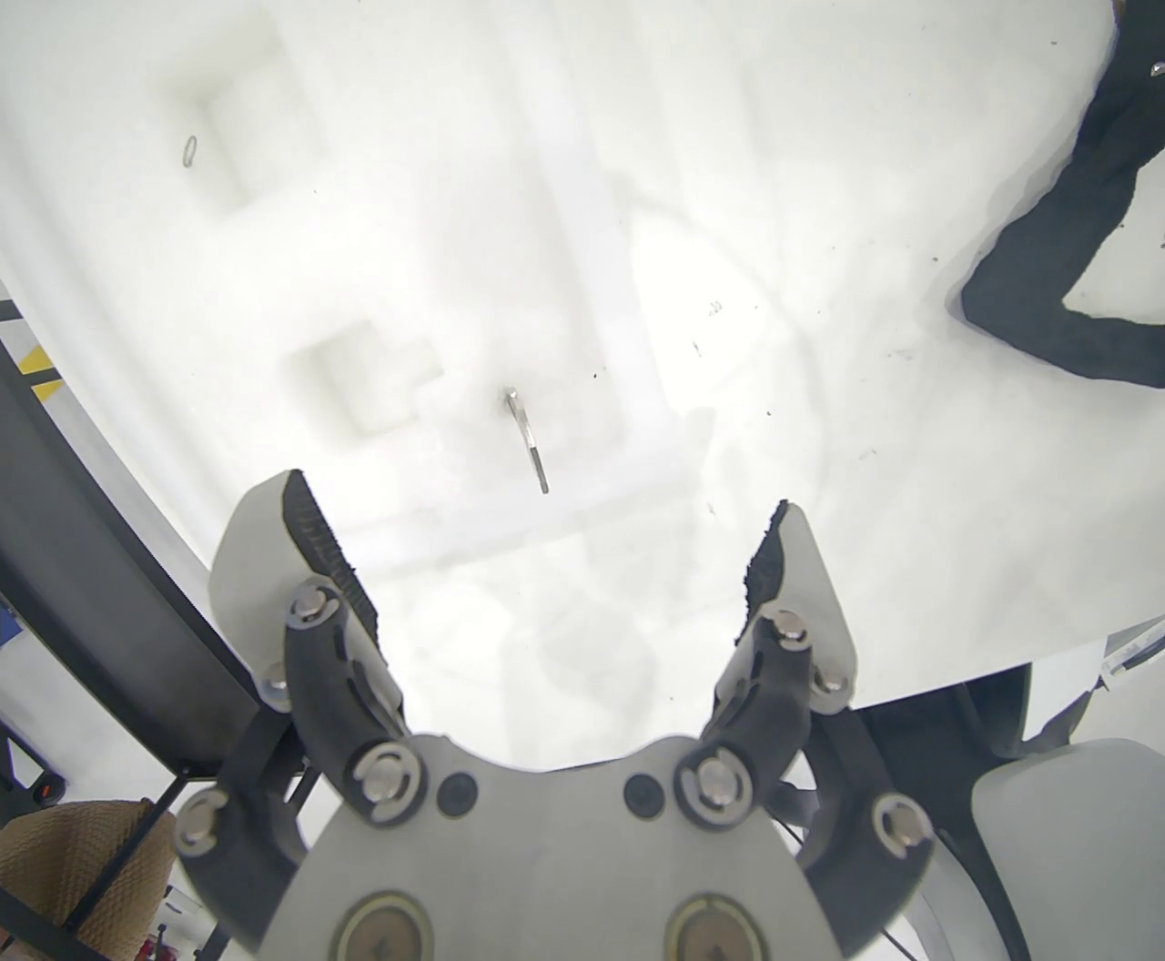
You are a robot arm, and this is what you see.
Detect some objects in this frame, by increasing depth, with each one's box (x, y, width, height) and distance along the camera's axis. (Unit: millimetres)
metal screw: [696, 757, 45, 51]; 57 mm
metal screw: [352, 743, 70, 81]; 57 mm
metal screw: [176, 787, 52, 70]; 62 mm
metal screw: [872, 794, 62, 65]; 63 mm
metal screw: [812, 665, 36, 30]; 82 mm
metal screw: [770, 610, 40, 42]; 84 mm

